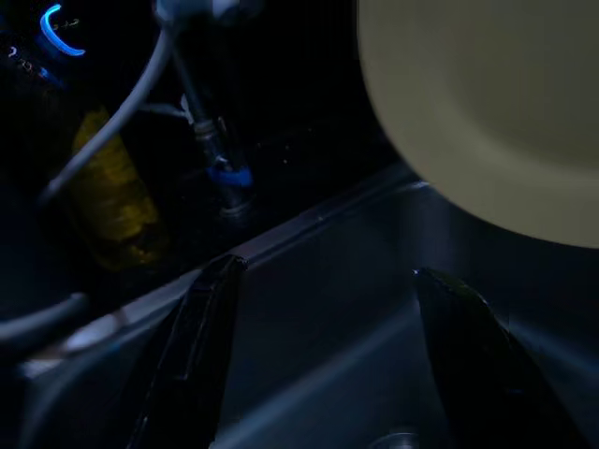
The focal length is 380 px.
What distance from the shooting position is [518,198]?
22.8 centimetres

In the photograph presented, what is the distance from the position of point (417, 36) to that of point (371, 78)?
35mm

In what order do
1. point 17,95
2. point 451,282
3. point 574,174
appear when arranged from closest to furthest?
point 451,282, point 574,174, point 17,95

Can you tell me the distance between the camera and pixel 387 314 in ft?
1.60

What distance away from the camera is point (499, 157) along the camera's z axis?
23.2cm

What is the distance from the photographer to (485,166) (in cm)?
23.4

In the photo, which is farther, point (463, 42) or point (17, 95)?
point (17, 95)

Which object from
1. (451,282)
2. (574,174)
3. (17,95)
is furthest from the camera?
(17,95)

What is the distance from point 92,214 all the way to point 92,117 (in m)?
0.10

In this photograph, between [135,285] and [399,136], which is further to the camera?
[135,285]

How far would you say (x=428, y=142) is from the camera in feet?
0.77

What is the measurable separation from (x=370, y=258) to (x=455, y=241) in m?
0.11

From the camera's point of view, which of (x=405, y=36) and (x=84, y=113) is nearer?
(x=405, y=36)

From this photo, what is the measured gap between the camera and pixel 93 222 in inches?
15.04

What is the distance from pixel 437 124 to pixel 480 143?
0.03 m

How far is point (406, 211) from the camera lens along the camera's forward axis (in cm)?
44.7

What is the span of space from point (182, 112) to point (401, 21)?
0.25 m

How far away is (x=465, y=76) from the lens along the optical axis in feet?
0.73

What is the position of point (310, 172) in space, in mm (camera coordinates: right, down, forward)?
(10, -63, 482)

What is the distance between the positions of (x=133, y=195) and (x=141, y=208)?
0.66 inches

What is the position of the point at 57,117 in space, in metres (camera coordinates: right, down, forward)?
(-0.217, -0.093, 0.334)

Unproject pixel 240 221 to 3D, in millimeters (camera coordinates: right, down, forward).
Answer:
(-69, -1, 422)

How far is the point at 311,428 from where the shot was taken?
0.42m
